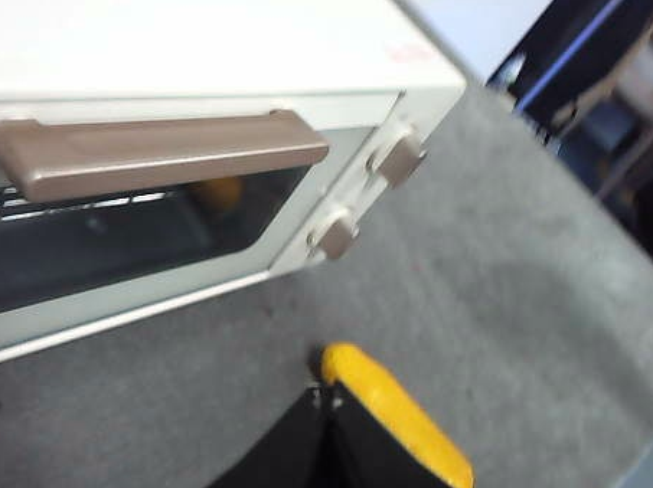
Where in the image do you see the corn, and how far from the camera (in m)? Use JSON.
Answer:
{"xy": [395, 416], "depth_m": 0.430}

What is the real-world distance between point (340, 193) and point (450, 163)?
1.334ft

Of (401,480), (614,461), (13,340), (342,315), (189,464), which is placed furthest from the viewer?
(614,461)

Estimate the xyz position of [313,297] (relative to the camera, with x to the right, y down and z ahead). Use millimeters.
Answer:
(-10, 42, 515)

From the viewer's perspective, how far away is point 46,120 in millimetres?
214

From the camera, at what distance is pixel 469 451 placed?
1.602ft

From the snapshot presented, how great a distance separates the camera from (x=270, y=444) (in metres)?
0.100

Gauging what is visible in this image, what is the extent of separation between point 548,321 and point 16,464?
1.689ft

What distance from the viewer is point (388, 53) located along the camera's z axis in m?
0.356

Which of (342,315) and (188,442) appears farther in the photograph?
(342,315)

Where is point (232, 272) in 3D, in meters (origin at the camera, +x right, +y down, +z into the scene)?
(-0.061, 0.019, 0.422)

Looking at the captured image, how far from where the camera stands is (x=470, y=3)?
134.0 centimetres

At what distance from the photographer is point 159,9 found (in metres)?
0.270

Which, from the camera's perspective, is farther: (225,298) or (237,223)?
(225,298)

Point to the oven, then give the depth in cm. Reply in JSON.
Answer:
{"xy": [116, 12], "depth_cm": 25.4}

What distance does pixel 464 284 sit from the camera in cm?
63.6

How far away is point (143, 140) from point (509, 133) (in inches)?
31.31

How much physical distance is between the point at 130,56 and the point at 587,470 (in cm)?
49.3

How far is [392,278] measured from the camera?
1.910 feet
